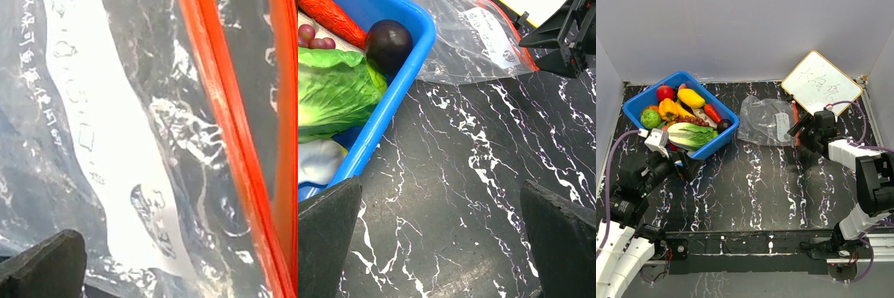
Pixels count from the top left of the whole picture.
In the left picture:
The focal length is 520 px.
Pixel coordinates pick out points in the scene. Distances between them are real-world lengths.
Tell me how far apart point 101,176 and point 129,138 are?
2.7cm

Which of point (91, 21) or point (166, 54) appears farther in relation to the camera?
point (91, 21)

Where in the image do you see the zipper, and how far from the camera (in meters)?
(221,103), 0.147 meters

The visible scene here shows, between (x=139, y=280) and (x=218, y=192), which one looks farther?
(x=139, y=280)

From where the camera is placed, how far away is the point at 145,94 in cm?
16.3

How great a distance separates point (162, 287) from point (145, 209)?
0.031 m

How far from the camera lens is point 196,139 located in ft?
0.509

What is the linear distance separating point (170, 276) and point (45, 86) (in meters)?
0.092

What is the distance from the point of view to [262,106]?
190 mm

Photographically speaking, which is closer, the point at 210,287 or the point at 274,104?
the point at 210,287

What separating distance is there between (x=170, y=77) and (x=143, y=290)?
0.085 m

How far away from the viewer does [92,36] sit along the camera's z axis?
181 millimetres

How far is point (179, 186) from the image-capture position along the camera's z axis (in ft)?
0.533

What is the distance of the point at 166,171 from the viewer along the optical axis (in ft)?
0.541

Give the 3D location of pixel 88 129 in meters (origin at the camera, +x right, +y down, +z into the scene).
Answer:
(-0.021, -0.007, 0.198)

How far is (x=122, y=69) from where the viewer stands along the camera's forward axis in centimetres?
16.7

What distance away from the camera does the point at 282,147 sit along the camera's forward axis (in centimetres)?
15.8

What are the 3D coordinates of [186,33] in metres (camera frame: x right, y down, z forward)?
(0.011, -0.033, 0.150)
